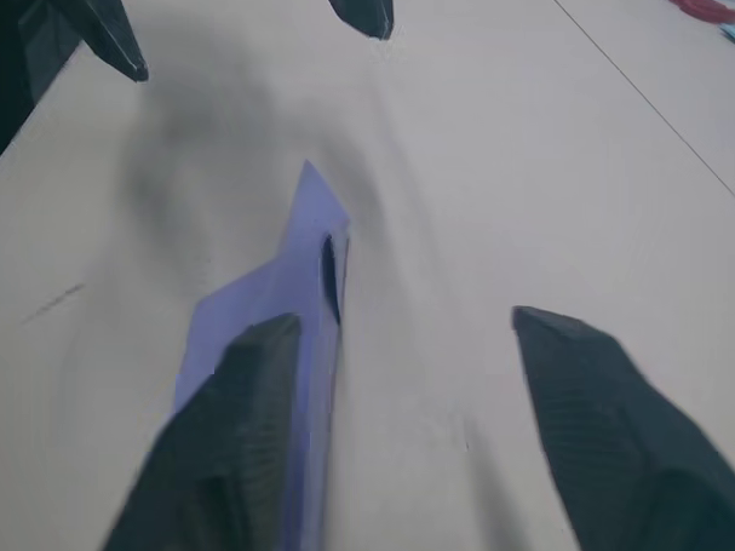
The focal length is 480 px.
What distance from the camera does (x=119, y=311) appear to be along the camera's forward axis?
15.4cm

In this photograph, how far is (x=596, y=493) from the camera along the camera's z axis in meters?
0.068

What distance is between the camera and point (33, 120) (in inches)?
7.76

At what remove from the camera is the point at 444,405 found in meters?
0.155

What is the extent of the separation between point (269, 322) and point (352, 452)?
0.219 ft

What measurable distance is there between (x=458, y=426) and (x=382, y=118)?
165 millimetres

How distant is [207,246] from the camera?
6.96 inches

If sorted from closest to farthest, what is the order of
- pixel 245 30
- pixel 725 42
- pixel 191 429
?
pixel 191 429 → pixel 245 30 → pixel 725 42

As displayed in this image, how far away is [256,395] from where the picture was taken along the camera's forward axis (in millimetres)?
68

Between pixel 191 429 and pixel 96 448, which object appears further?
pixel 96 448

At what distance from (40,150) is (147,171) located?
0.042 meters

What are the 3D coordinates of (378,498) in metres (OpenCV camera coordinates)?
(0.003, 0.063, 0.134)

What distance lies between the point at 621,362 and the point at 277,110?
209 millimetres

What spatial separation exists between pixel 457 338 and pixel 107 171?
5.99 inches

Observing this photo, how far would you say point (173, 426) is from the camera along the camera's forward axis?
6.4 centimetres

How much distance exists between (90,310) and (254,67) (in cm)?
16.5

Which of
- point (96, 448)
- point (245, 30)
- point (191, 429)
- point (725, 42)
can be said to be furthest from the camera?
point (725, 42)

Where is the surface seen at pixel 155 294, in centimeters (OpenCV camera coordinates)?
(-7.2, 0.7, 16.1)

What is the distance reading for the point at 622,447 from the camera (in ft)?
0.205

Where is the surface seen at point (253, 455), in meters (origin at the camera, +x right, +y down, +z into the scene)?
(-0.015, 0.025, 0.064)

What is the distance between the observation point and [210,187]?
19.6 cm

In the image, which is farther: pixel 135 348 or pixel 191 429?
pixel 135 348

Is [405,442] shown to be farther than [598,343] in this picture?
Yes
